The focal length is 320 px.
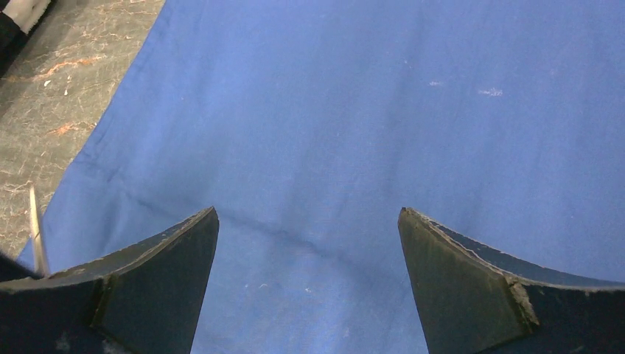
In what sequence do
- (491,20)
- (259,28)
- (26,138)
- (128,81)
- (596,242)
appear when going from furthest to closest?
1. (26,138)
2. (128,81)
3. (259,28)
4. (491,20)
5. (596,242)

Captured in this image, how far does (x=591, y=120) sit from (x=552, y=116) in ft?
0.076

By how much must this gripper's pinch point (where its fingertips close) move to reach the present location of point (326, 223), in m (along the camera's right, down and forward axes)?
(0.014, 0.019, 0.102)

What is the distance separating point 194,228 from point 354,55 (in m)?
0.236

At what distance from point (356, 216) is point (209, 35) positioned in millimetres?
266

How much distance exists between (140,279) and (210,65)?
1.006 feet

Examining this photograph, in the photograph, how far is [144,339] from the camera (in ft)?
0.275

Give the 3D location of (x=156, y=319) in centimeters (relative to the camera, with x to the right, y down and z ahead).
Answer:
(-4.4, 4.1, 9.1)

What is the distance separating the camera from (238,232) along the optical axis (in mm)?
269

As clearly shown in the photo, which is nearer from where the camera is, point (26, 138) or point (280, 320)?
point (280, 320)

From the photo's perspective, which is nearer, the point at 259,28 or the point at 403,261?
the point at 403,261

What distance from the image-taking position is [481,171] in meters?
0.231

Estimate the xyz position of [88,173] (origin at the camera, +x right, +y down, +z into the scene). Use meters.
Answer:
(-0.237, -0.005, 0.336)

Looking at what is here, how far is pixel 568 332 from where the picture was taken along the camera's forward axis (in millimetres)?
55

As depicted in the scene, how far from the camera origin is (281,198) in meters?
0.269

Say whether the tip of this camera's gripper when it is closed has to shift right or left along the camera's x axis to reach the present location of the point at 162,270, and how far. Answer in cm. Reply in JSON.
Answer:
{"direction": "left", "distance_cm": 4.2}

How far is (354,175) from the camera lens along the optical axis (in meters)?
0.257

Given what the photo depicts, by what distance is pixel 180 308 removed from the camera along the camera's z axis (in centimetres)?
10.6

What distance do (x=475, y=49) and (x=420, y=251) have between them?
8.61 inches

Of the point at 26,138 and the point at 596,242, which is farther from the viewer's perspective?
the point at 26,138

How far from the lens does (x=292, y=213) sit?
0.858ft

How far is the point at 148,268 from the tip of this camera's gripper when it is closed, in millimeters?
77

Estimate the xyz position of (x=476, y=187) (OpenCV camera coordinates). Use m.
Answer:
(0.119, 0.007, 0.228)

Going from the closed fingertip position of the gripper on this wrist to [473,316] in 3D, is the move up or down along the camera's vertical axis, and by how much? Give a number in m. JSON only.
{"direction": "down", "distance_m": 0.019}

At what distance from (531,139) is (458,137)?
0.158ft

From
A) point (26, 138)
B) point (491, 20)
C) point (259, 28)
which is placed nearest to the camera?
point (491, 20)

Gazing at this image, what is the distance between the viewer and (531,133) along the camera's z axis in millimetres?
230
